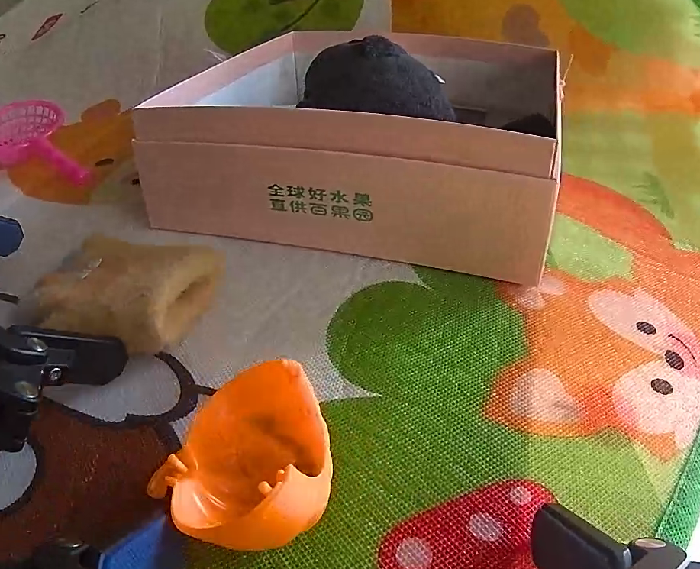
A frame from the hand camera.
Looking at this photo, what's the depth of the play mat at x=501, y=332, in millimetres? The depth of the play mat at x=501, y=332 is 219 millimetres.
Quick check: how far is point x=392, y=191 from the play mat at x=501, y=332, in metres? Point x=392, y=191 and the play mat at x=501, y=332 sit about 0.073 metres from each other.
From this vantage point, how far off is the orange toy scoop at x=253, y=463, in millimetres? The z-distance from the camera to the orange toy scoop at x=253, y=463 is 126 millimetres.
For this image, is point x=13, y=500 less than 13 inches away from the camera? yes
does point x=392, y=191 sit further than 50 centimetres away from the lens no
